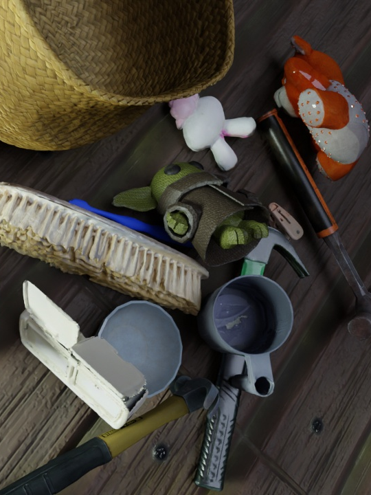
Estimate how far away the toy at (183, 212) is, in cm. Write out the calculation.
Edges: (112, 203), (268, 231)
Real size parallel to the image plane ≈ 17.9 cm
Apparent size = √((268 - 112)² + (231 - 203)²) = 158 px
Focal length ≈ 630 px
Depth = focal length × real size / apparent size = 630 × 17.9 / 158 = 71.4 cm
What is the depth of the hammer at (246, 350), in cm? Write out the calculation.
Edges: (275, 228), (196, 485)
Real size parallel to the image plane ≈ 32.1 cm
Apparent size = √((275 - 196)² + (485 - 228)²) = 269 px
Depth = focal length × real size / apparent size = 630 × 32.1 / 269 = 75.2 cm
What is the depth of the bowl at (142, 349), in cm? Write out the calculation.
Edges: (115, 308), (173, 380)
Real size parallel to the image plane ≈ 10.4 cm
Apparent size = √((173 - 115)² + (380 - 308)²) = 92 px
Depth = focal length × real size / apparent size = 630 × 10.4 / 92 = 71.2 cm
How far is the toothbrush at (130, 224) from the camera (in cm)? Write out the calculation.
Edges: (76, 198), (191, 247)
Real size parallel to the image plane ≈ 14.7 cm
Apparent size = √((191 - 76)² + (247 - 198)²) = 125 px
Depth = focal length × real size / apparent size = 630 × 14.7 / 125 = 74.1 cm
